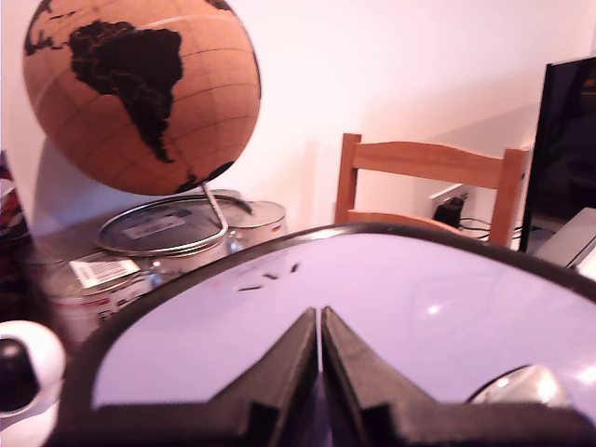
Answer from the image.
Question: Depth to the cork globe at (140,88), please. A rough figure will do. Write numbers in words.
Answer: Thirty-seven centimetres.

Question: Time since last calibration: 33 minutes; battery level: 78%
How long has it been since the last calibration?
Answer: It has been 33 minutes since the last calibration.

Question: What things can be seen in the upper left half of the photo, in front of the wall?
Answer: A globe and some metal cans

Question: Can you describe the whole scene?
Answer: The gripper's dark fingers reach over a pale, rounded surface with a dark rim, with a shiny silver object at the lower right. Behind it are a brown globe with black continents, several metal cans, and a wooden chair against a white wall. A dark screen stands at the right edge.

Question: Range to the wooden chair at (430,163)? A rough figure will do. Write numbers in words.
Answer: Sixty-seven centimetres.

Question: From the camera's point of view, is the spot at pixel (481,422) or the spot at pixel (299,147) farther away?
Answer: The spot at pixel (299,147).

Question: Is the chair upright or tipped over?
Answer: Upright

